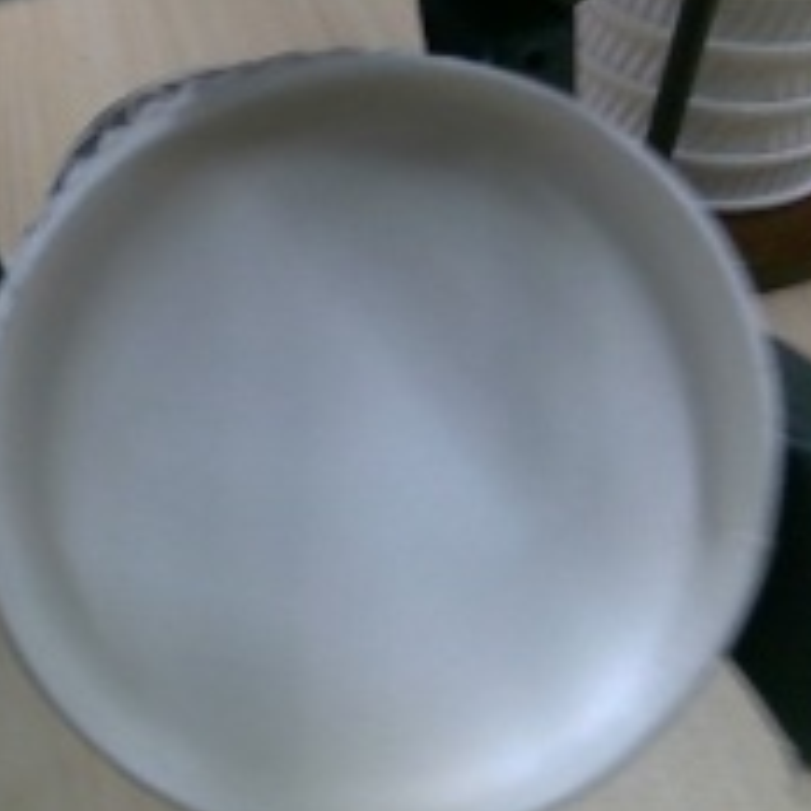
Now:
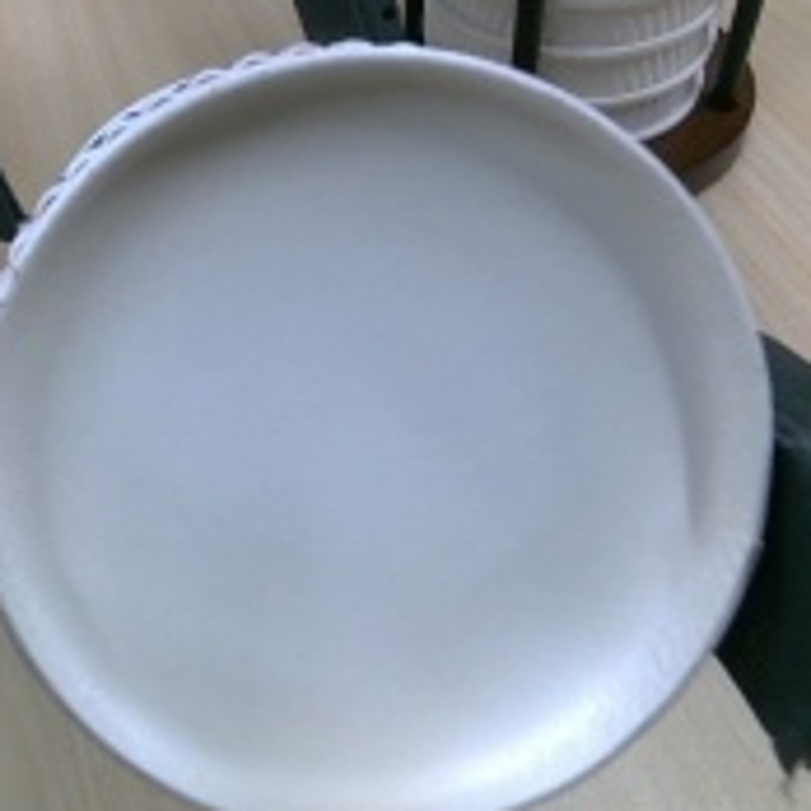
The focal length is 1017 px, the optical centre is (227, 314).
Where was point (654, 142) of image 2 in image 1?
[805, 203]
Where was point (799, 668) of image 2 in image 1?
on the gripper
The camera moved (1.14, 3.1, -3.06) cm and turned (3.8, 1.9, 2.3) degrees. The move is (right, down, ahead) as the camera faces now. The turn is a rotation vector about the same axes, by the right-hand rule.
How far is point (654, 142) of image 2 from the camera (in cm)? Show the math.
Same point in image 1: (805, 203)
Lens distortion: small
Without the rotation = (805, 203) rotated by (-3.8, -1.9, -2.3) degrees = (755, 250)
Parallax in y = 250 - 142 = 108 px
Pixels from centre = 250 - 314 = -64 px
Depth = (focal length * move down - pixels from centre * move ahead) / parallax = (1017 * 3.1 - (-64) * (-3.06)) / 108 = (3152.7 - 195.84) / 108 = 2956.86 / 108 = 27.4 cm
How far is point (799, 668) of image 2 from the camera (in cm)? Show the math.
Same point in image 1: it moves with the camera, so can't triangulate
Depth ≈ 7.6 cm
